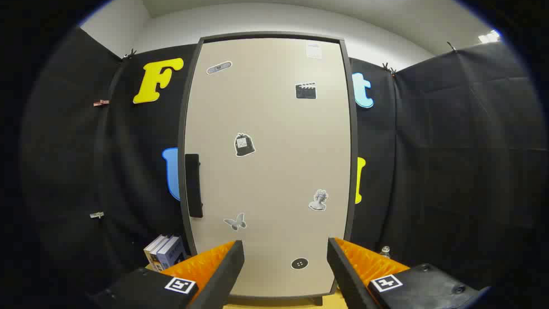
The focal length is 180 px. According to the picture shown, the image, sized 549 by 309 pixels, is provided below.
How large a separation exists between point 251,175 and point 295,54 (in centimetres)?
30.5

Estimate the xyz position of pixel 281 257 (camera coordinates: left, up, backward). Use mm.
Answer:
(-12, -249, -329)

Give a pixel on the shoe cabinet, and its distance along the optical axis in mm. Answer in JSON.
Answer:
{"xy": [267, 168], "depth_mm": 332}

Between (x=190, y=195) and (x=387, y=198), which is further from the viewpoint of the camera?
(x=387, y=198)

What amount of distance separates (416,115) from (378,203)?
656mm

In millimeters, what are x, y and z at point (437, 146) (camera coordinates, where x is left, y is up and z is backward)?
(-807, 61, -643)

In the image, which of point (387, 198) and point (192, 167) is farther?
point (387, 198)

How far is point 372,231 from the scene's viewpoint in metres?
0.970

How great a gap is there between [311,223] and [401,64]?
4.932 feet

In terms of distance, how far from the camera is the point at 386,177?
95.9 centimetres

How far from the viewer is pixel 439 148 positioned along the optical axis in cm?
62.8

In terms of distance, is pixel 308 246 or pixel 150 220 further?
pixel 150 220

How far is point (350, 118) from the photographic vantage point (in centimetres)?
34.2

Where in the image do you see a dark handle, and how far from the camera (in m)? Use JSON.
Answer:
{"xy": [193, 185], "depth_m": 0.320}

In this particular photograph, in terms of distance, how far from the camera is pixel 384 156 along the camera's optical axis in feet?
3.178

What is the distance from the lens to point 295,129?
0.336 meters

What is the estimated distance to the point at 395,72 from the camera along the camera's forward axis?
93.5 centimetres

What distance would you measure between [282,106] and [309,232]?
289mm

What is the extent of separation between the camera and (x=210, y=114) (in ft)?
1.076
